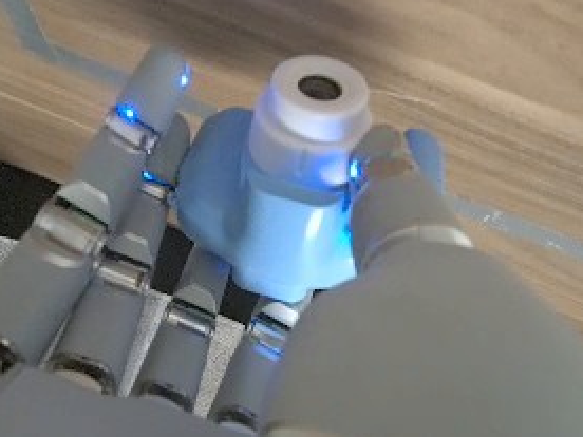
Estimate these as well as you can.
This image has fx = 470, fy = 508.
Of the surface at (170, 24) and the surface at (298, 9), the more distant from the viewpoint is the surface at (170, 24).
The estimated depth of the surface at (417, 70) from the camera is 19.8 centimetres.
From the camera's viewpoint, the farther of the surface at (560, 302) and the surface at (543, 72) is the surface at (560, 302).
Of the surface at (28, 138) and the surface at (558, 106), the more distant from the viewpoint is the surface at (28, 138).
